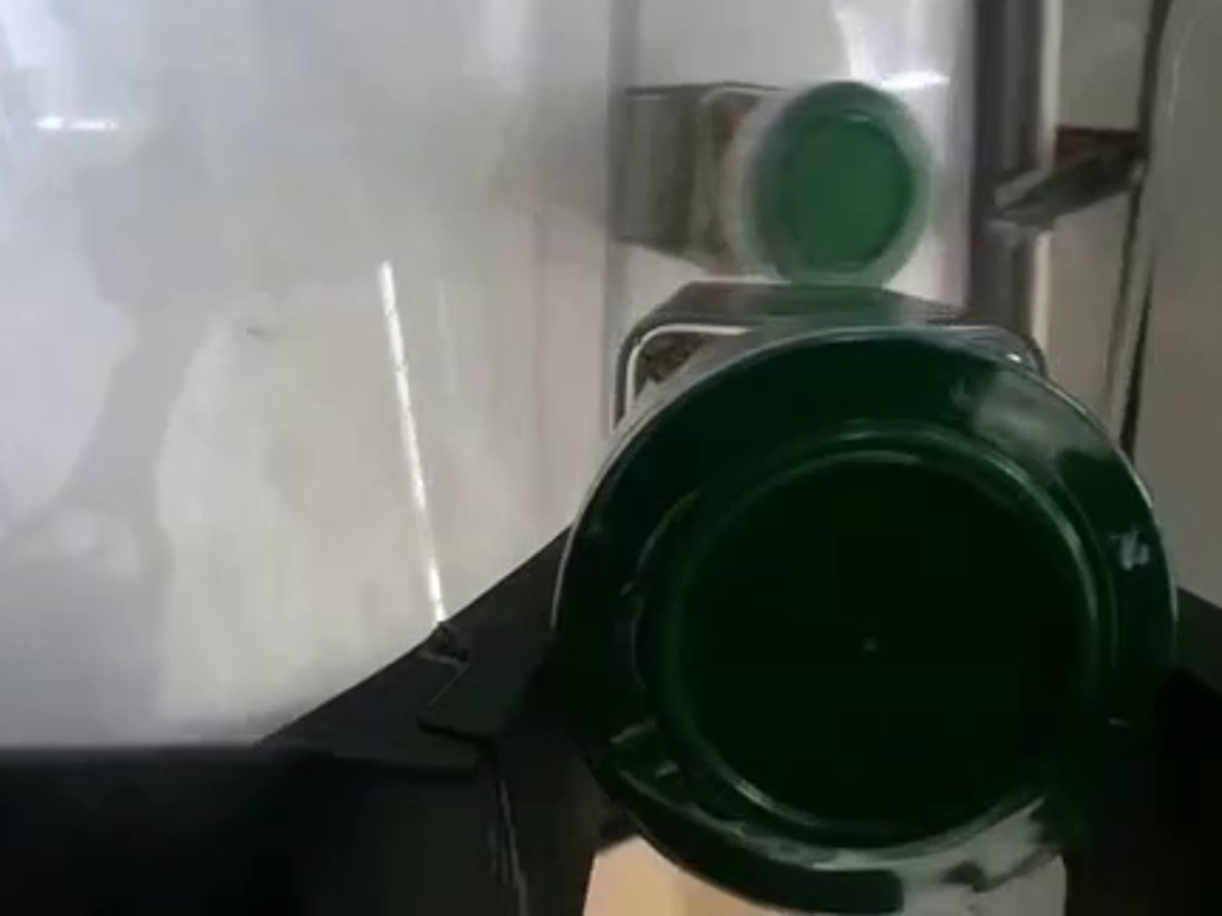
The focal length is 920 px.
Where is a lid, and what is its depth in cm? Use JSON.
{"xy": [837, 174], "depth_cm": 19.4}
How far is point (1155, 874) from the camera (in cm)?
7.2
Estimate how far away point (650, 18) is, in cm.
27.6
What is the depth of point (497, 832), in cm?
6.0
